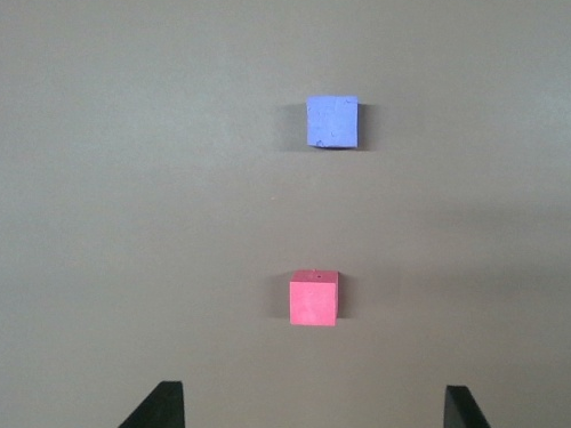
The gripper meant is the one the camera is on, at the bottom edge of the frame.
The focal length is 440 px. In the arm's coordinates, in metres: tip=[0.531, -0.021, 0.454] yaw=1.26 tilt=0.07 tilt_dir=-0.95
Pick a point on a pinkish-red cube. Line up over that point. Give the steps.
Pinkish-red cube: pixel (314, 289)
Spot straight below the gripper: (348, 241)
Offset right in the picture ≈ -0.043 m
Offset up in the picture ≈ -0.054 m
Picture right, in the arm's axes = (cos(yaw), sin(yaw)) = (cos(1.26), sin(1.26)) = (0.306, 0.952)
Picture up, in the arm's axes = (-sin(yaw), cos(yaw)) = (-0.952, 0.306)
Move = offset right × picture right + offset up × picture up = -0.043 × (0.306, 0.952) + (-0.054) × (-0.952, 0.306) = (0.038, -0.057) m
New position = tip + move = (0.531, -0.021) + (0.038, -0.057) = (0.569, -0.078) m
Length of the move = √(0.038² + (-0.057)²) = 0.069 m
Lined up before moving (within 0.02 m)? 0.069 ≥ 0.02, so no
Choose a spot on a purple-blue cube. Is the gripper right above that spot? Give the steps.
Purple-blue cube: pixel (330, 113)
Spot straight below the gripper: (348, 241)
Offset right in the picture ≈ -0.017 m
Offset up in the picture ≈ 0.164 m
Picture right, in the arm's axes = (cos(yaw), sin(yaw)) = (cos(1.26), sin(1.26)) = (0.306, 0.952)
Picture up, in the arm's axes = (-sin(yaw), cos(yaw)) = (-0.952, 0.306)
Move = offset right × picture right + offset up × picture up = -0.017 × (0.306, 0.952) + 0.164 × (-0.952, 0.306) = (-0.161, 0.034) m
New position = tip + move = (0.531, -0.021) + (-0.161, 0.034) = (0.370, 0.013) m
Length of the move = √((-0.161)² + 0.034²) = 0.165 m
Lined up (within 0.02 m)? 0.165 ≥ 0.02, so no
